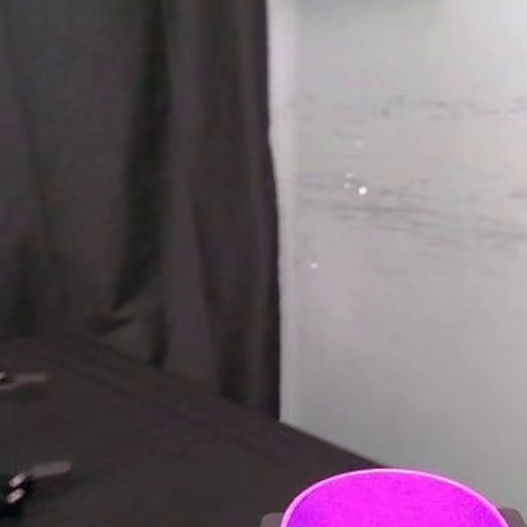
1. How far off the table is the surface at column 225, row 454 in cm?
0.0 centimetres.
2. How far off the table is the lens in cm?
27.0 centimetres.
